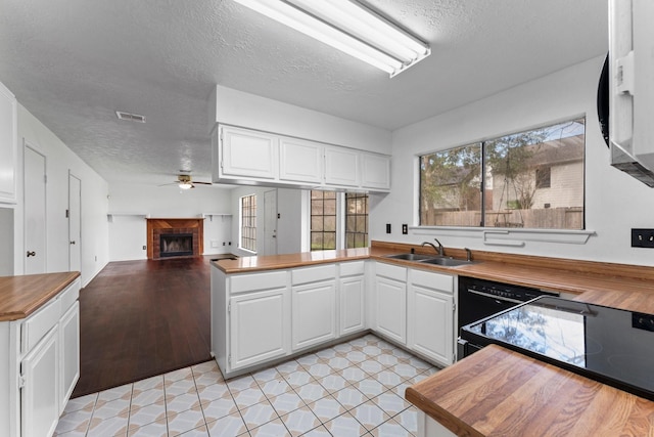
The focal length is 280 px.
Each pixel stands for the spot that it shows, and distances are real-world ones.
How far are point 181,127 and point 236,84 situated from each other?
1.45 meters

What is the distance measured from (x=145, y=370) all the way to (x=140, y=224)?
7.29 metres

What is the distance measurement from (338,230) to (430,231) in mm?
2001

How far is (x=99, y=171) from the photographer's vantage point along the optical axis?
6.10m

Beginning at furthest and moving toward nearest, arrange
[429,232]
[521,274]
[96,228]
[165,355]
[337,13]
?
[96,228], [429,232], [165,355], [521,274], [337,13]

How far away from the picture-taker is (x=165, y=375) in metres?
2.25

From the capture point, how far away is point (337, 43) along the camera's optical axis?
1.68m

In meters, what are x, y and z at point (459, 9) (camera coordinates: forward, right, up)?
(1.49, 0.70, 1.11)

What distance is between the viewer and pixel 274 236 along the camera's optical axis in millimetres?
6184

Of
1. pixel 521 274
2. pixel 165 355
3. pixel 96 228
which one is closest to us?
pixel 521 274

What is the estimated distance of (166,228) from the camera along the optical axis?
28.1ft

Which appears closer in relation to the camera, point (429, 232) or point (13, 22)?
point (13, 22)

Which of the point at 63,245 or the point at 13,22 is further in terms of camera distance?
the point at 63,245

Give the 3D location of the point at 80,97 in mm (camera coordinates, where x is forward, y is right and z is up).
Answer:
(2498, -2191, 1071)

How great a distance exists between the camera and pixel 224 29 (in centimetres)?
162

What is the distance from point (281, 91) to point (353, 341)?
2443 millimetres

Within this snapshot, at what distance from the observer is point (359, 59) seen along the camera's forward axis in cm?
195

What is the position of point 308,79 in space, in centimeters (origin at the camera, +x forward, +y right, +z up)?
(221, -15, 109)

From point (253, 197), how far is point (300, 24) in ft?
21.3

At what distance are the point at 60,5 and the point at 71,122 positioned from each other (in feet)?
7.30

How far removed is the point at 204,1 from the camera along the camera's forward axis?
55.6 inches

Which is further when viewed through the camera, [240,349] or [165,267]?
[165,267]

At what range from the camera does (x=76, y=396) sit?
1.97 metres
